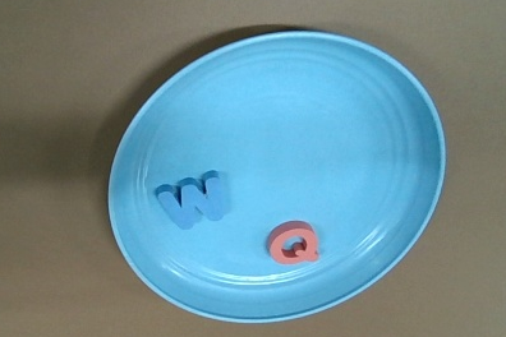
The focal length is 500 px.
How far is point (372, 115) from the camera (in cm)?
28.8
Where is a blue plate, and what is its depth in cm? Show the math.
Pixel: (357, 114)
Endpoints: (123, 253), (431, 100)
Span in pixels = sqrt((431 - 123)^2 + (253 - 100)^2) = 344 px
Actual span ≈ 19.3 cm
Depth = focal length * actual span / span in pixels = 500 * 19.3 / 344 = 28.1 cm
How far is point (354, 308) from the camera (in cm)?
37.7
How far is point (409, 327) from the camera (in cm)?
39.4
